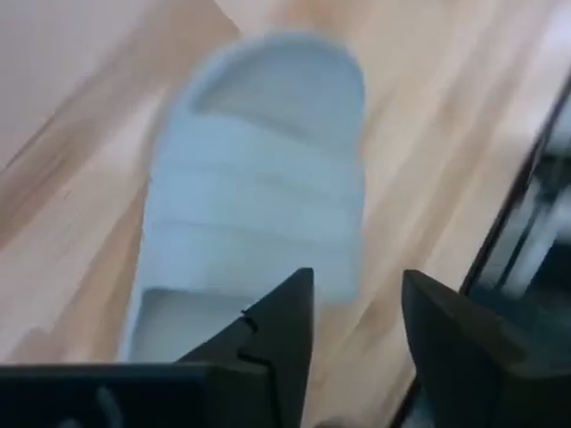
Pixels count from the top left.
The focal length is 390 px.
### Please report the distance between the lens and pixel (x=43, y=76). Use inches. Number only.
6.4

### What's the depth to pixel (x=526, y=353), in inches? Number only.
2.2

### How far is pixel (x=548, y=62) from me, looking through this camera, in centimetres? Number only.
36.9

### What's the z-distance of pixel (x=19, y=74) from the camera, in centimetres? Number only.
15.8

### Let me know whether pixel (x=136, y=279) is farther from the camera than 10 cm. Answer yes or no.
Yes

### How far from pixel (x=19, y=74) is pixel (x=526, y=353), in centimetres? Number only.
18.8

